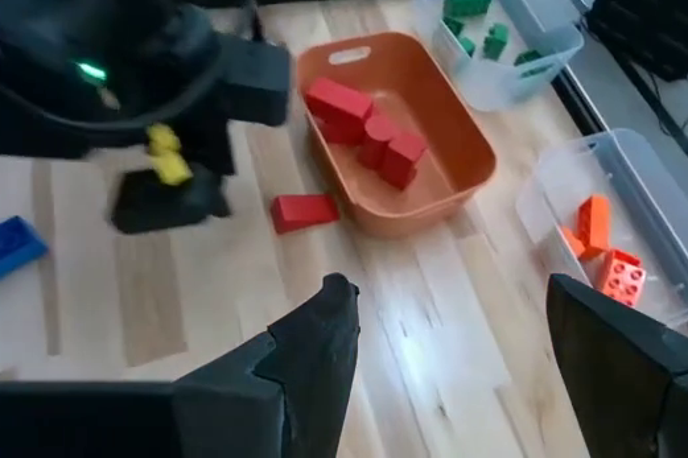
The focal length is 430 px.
What is the Euclidean distance from the gripper fingertips to the orange bin located at x=458, y=149 (inches)?
14.3in.
